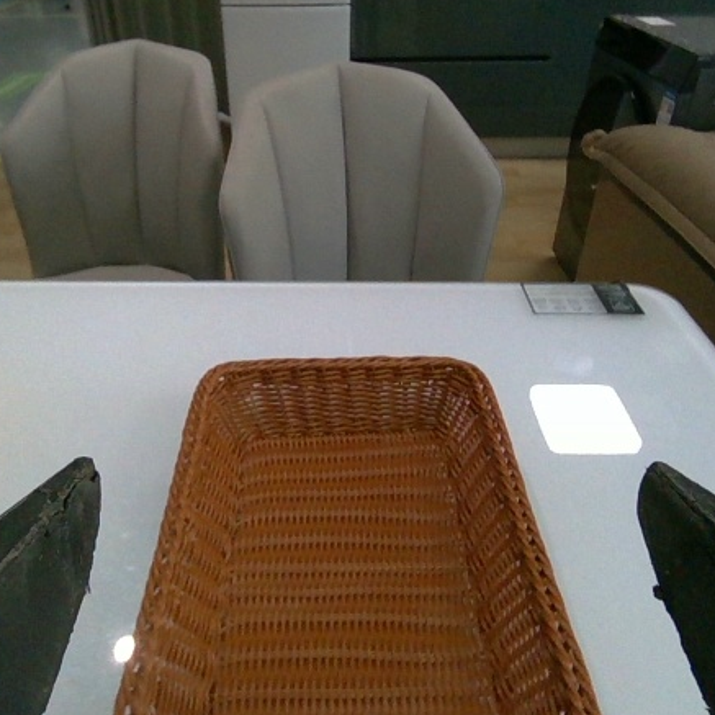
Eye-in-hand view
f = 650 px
Up or down in image to aim the gripper at the brown wicker basket at column 350, row 563 ... down
fingers to the brown wicker basket at column 350, row 563 forward along the gripper's axis ... 0.244 metres
